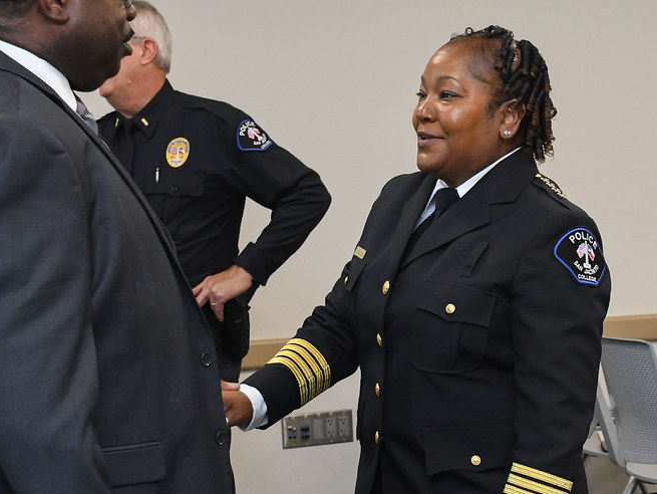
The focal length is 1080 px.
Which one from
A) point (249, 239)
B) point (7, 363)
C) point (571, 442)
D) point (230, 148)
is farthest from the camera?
point (249, 239)

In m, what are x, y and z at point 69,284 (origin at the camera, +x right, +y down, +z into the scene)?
(-0.32, 0.05, 1.32)

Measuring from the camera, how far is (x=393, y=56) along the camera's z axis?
4545 mm

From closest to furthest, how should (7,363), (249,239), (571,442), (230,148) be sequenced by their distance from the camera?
1. (7,363)
2. (571,442)
3. (230,148)
4. (249,239)

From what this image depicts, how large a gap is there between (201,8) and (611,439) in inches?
88.6

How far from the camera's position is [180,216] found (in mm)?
3308

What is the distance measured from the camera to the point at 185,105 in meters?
3.39

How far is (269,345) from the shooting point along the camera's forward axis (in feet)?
14.2

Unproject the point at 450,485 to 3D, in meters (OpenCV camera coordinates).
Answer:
(0.22, 0.43, 1.93)

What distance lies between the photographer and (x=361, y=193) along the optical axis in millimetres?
4514

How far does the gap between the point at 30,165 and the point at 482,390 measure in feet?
3.14

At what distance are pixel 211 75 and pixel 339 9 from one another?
0.61 meters

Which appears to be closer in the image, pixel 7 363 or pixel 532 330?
pixel 7 363

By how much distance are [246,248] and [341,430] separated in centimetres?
139

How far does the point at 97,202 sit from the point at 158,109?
79.5 inches

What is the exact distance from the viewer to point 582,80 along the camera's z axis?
189 inches

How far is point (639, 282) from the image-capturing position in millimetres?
4897

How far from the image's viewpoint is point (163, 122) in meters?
3.36

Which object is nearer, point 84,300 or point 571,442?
point 84,300

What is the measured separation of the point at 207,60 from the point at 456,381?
2645 mm

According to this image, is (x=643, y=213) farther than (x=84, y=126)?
Yes

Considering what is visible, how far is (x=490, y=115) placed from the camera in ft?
6.72

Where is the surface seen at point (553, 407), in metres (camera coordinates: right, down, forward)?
(0.38, 0.27, 1.85)
